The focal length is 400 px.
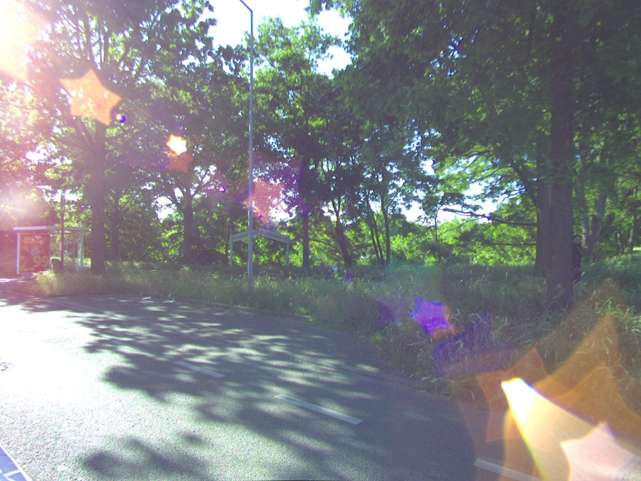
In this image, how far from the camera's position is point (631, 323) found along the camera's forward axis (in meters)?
5.21

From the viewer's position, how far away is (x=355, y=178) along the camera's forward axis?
1651cm

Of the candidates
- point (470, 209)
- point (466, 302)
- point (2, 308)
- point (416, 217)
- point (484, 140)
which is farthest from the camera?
point (416, 217)

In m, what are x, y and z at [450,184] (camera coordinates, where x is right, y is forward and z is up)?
(8.25, 26.10, 3.51)

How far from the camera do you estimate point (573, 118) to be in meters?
5.27

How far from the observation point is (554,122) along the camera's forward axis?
5596 millimetres

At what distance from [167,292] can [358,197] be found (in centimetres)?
790

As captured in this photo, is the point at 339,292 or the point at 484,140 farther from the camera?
the point at 484,140

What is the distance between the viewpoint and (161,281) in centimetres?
1285

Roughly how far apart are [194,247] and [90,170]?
38.0ft

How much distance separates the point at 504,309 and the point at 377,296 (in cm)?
232

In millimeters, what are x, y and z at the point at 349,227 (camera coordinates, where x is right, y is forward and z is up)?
(1472, 20369, 621)

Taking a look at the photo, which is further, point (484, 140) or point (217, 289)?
point (217, 289)

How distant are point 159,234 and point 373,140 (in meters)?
33.7

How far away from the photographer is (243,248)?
89.1 feet

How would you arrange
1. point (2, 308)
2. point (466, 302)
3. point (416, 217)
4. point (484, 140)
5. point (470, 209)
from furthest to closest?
1. point (416, 217)
2. point (470, 209)
3. point (2, 308)
4. point (484, 140)
5. point (466, 302)

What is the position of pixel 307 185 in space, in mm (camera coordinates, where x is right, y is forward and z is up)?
(-486, 14715, 1975)

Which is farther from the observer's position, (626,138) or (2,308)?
(2,308)

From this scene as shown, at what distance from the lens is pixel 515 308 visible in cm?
585

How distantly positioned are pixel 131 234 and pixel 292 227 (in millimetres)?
20418

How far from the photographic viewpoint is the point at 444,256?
20.9 metres

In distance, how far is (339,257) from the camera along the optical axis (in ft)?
103

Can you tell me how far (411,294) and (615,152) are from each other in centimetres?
425
